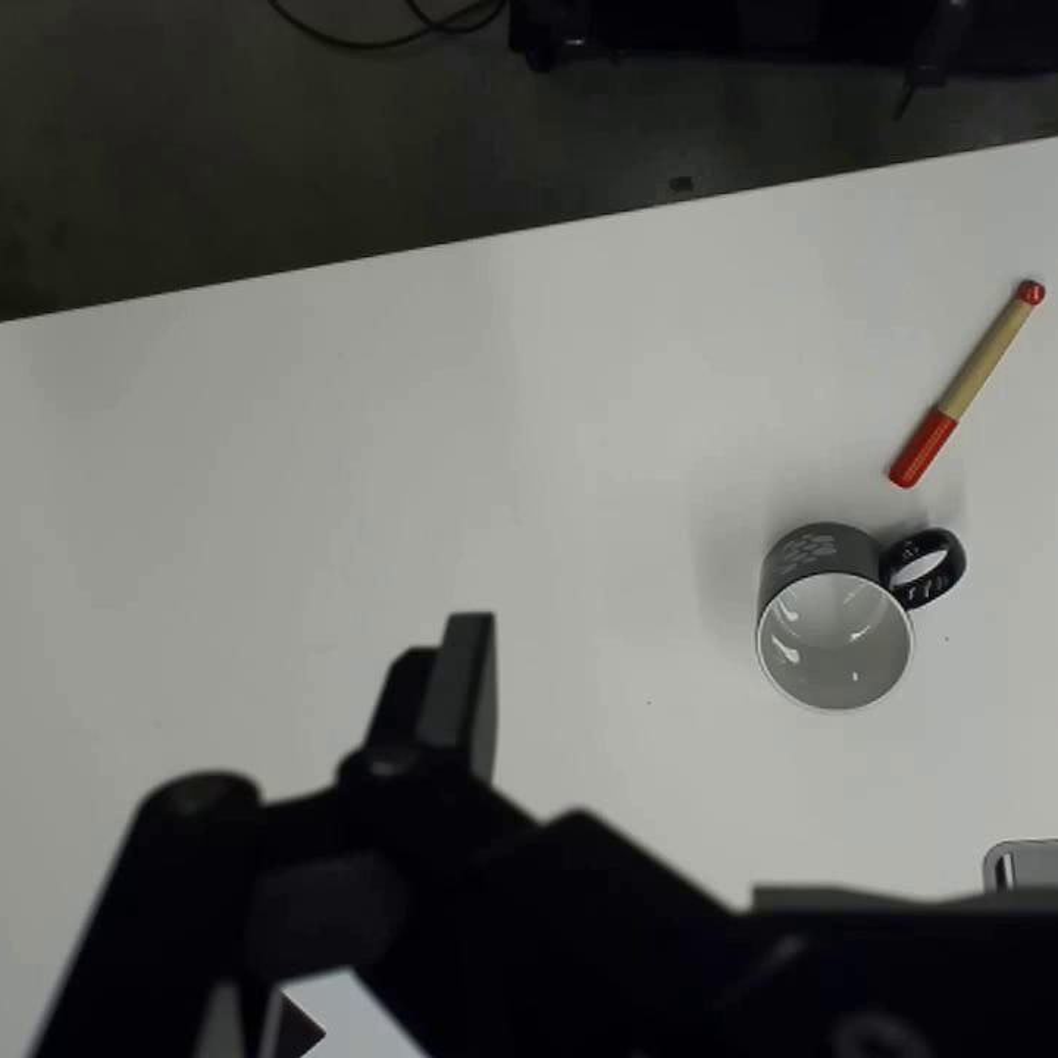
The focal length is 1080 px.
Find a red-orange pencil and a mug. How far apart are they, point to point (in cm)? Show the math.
Red-orange pencil: pixel (941, 420), depth ≈ 64.3 cm
Mug: pixel (836, 644), depth ≈ 66.5 cm
Difference in the image plane ≈ 14.7 cm
Depth difference = 66.5 - 64.3 = 2.2 cm
Distance = sqrt(difference in the image plane^2 + depth difference^2) = sqrt(14.7^2 + 2.2^2) = 14.9 cm
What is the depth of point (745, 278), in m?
0.652
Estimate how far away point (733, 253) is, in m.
0.650
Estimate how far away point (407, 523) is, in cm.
74.2
